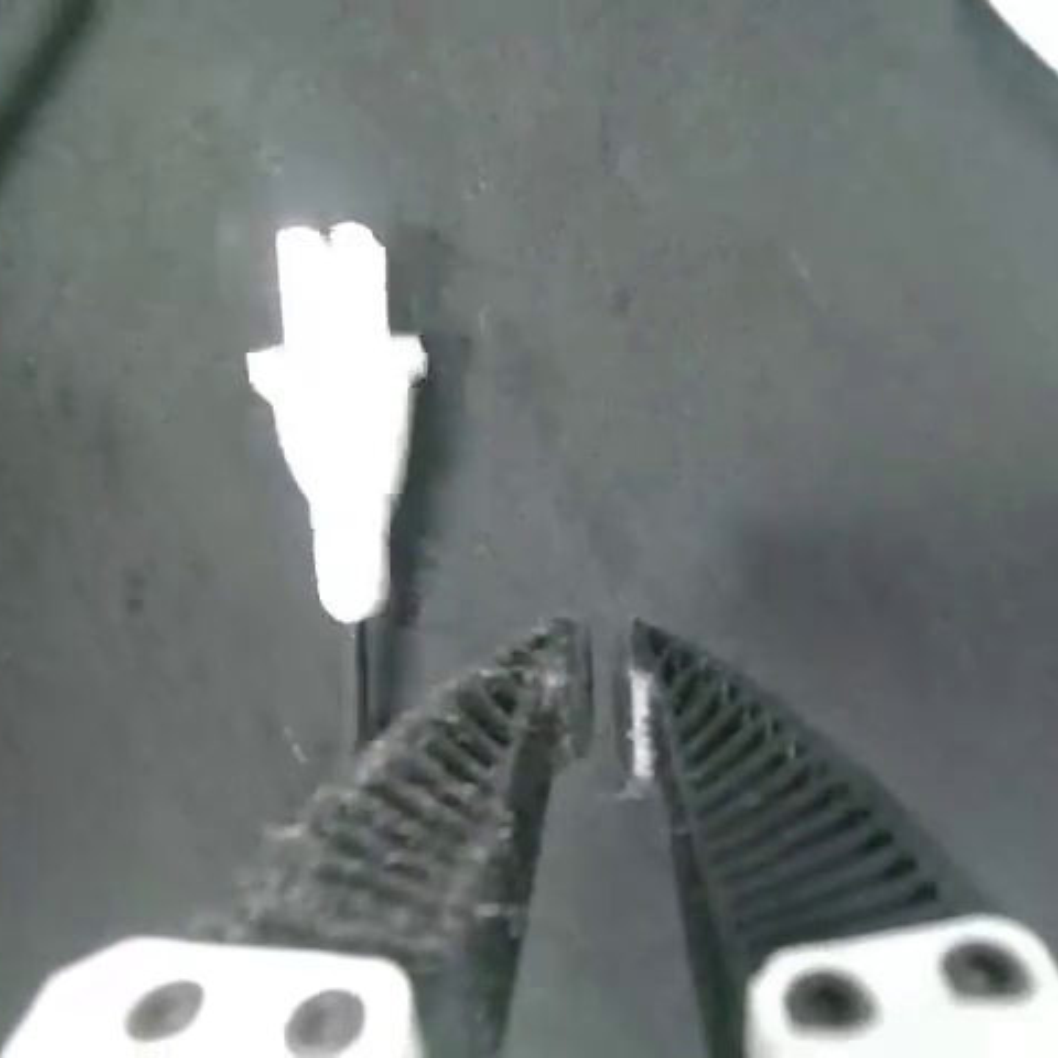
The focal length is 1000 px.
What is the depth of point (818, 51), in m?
0.132
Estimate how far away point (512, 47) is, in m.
0.132
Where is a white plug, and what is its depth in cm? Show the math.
Position in the image: (336, 384)
Endpoints: (278, 439), (410, 397)
Size in the image = √((410 − 278)² + (439 − 397)²) = 139 px
Physical size ≈ 2.0 cm
Distance from the camera = focal length × physical size ÷ size in the image = 1000 × 2.0 ÷ 139 = 14.4 cm
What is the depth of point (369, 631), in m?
0.156
